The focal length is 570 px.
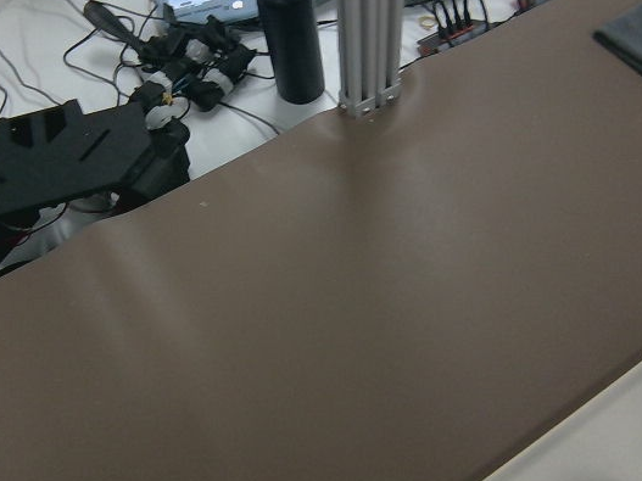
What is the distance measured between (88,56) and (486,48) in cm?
57.5

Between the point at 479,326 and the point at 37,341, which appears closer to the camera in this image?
the point at 479,326

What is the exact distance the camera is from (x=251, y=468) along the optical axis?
19.59 inches

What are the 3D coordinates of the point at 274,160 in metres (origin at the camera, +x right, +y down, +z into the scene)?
(-0.051, -0.088, 0.618)

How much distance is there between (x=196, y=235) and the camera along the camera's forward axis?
0.593m

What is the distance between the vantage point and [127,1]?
878 millimetres

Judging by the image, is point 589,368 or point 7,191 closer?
point 589,368

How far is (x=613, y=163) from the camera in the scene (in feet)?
1.893

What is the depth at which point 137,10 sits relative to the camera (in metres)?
0.868

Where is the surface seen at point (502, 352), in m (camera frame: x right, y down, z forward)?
(0.161, 0.100, 0.515)

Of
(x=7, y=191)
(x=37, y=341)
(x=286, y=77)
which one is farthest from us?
(x=286, y=77)

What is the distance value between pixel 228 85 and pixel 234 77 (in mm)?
16

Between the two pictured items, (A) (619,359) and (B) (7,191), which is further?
(B) (7,191)

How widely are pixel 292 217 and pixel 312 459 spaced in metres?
0.235

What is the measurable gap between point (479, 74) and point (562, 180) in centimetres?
15.4

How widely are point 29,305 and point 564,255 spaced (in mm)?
537

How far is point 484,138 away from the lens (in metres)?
0.604

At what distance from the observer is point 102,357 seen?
551 millimetres

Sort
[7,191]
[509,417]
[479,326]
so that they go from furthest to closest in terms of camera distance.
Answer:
[7,191], [479,326], [509,417]

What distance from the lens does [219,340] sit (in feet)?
1.791

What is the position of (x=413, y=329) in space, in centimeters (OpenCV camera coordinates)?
(8.6, 8.2, 53.2)

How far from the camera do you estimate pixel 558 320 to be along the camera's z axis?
0.521 meters

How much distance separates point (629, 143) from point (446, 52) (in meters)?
0.217
